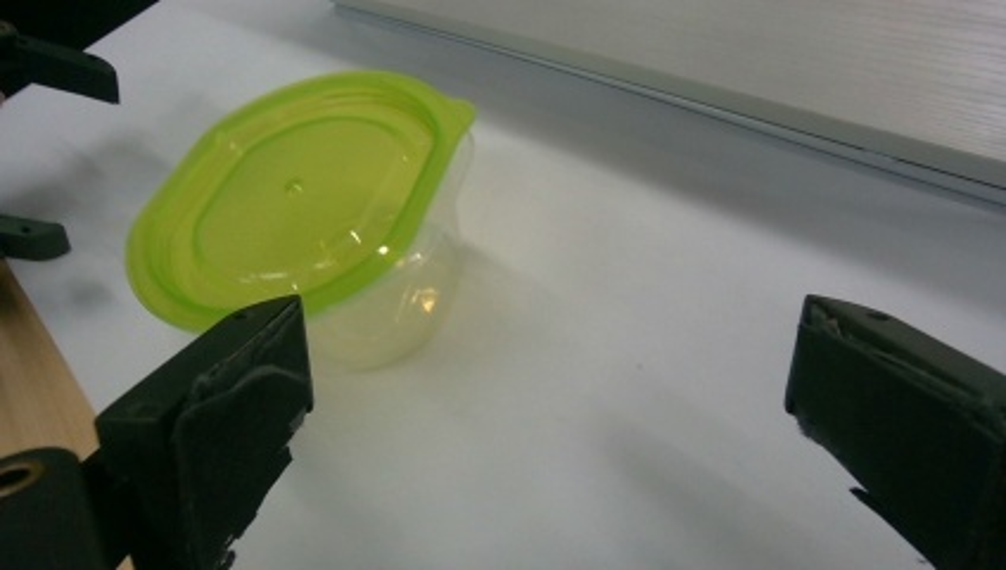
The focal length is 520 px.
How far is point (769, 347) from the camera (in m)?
0.157
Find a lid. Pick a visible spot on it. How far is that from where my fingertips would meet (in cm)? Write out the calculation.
Where the fingertips would meet: pixel (542, 314), depth ≈ 11.2 cm
Lid: pixel (283, 214), depth ≈ 15.8 cm
Ahead = object depth - fingertip depth = 15.8 - 11.2 = 4.6 cm
Right of the fingertips ≈ -7.6 cm
Down from the fingertips ≈ -2.8 cm
Distance = √(ahead² + right² + down²) = √(4.6² + (-7.6)² + (-2.8)²) = 9.3 cm
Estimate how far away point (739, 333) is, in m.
0.161
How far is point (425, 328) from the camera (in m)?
0.191
